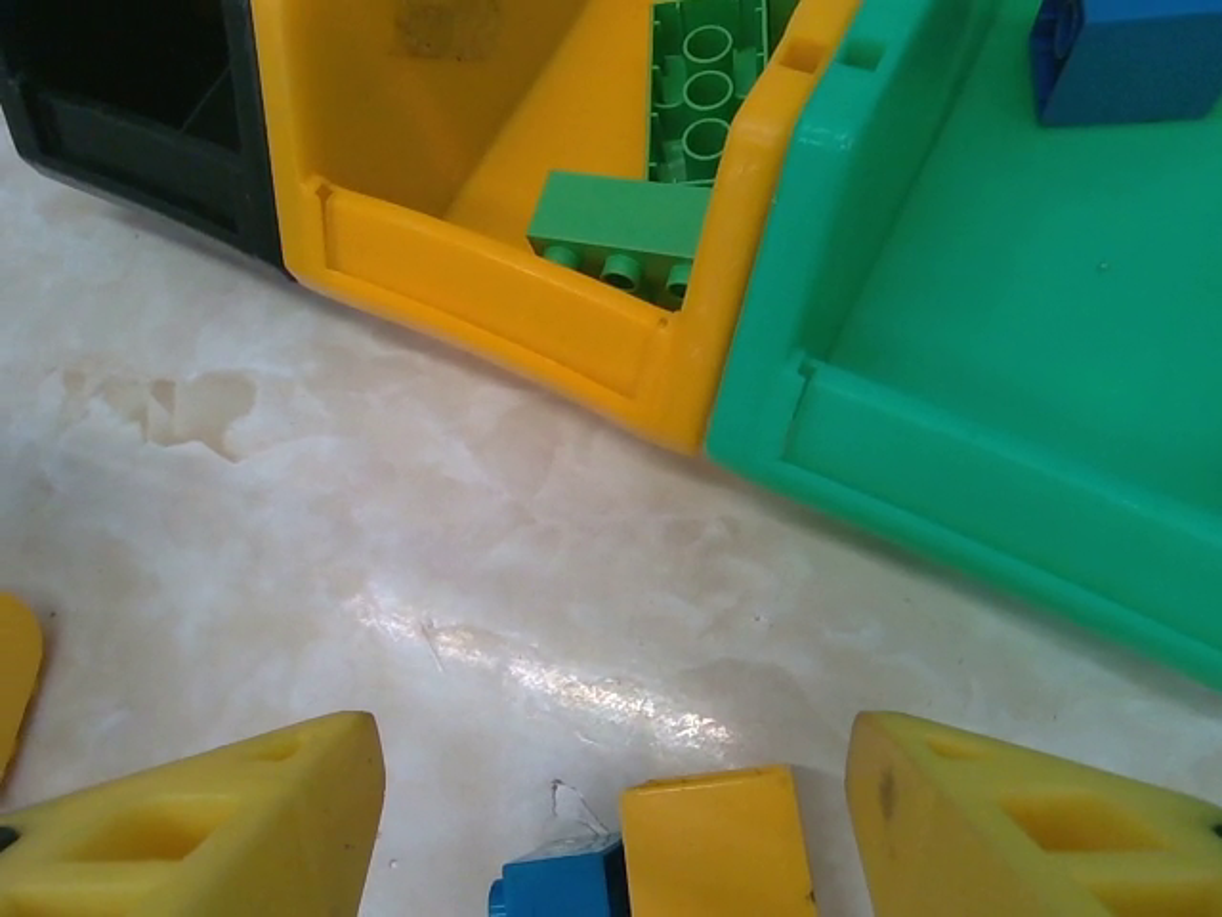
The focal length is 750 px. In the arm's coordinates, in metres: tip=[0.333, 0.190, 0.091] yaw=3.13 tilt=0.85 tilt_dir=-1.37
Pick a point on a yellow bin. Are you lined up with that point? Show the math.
Yellow bin: pixel (422, 115)
Spot straight below the gripper: (697, 755)
Gap right in the picture: about -0.062 m
Gap up in the picture: about 0.160 m
Picture right, in the arm's axes = (cos(yaw), sin(yaw)) = (cos(3.13), sin(3.13)) = (-1.000, 0.012)
Picture up, in the arm's axes = (-sin(yaw), cos(yaw)) = (-0.012, -1.000)
Move = gap right * picture right + gap up * picture up = -0.062 * (-1.000, 0.012) + 0.160 * (-0.012, -1.000) = (0.060, -0.161) m
Target = tip + move = (0.333, 0.190) + (0.060, -0.161) = (0.393, 0.029) m
Length of the move = sqrt(0.060^2 + (-0.161)^2) = 0.172 m
Lined up (within 0.02 m)? 0.172 >= 0.02, so no
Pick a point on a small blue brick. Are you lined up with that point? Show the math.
Small blue brick: pixel (569, 877)
Spot straight below the gripper: (697, 755)
Gap right in the picture: about -0.020 m
Gap up in the picture: about -0.021 m
Picture right, in the arm's axes = (cos(yaw), sin(yaw)) = (cos(3.13), sin(3.13)) = (-1.000, 0.012)
Picture up, in the arm's axes = (-sin(yaw), cos(yaw)) = (-0.012, -1.000)
Move = gap right * picture right + gap up * picture up = -0.020 * (-1.000, 0.012) + (-0.021) * (-0.012, -1.000) = (0.020, 0.021) m
Target = tip + move = (0.333, 0.190) + (0.020, 0.021) = (0.353, 0.211) m
Length of the move = sqrt(0.020^2 + 0.021^2) = 0.029 m
Lined up (within 0.02 m)? 0.029 >= 0.02, so no
